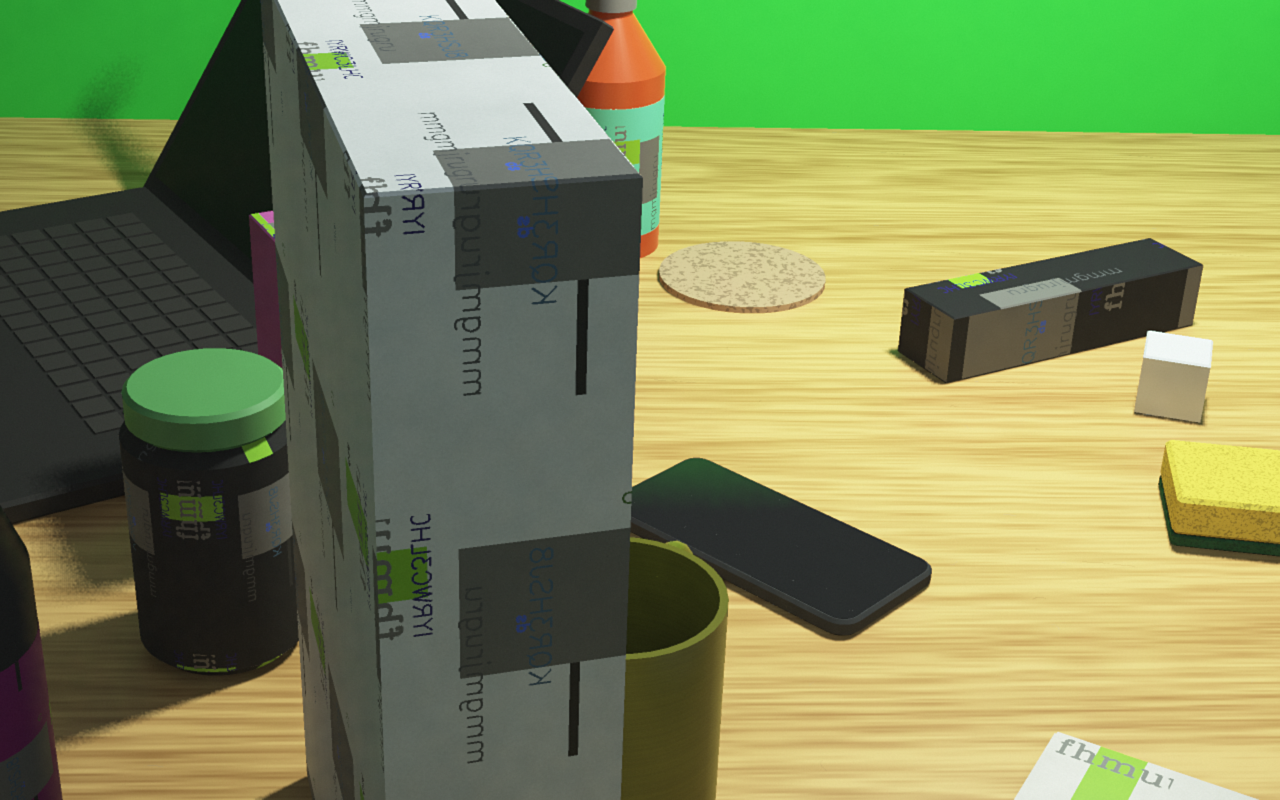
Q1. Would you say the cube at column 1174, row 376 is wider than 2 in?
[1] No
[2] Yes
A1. [1] No

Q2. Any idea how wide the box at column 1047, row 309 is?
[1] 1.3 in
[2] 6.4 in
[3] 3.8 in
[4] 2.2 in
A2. [4] 2.2 in

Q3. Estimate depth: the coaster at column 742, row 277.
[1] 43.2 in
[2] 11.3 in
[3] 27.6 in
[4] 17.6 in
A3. [1] 43.2 in

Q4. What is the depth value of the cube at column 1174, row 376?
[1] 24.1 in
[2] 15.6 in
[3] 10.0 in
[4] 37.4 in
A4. [4] 37.4 in

